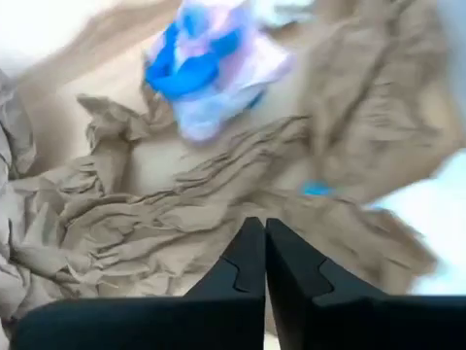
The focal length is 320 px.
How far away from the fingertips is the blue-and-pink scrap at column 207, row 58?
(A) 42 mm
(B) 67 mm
B
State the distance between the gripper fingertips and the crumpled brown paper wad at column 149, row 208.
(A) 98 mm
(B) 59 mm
B
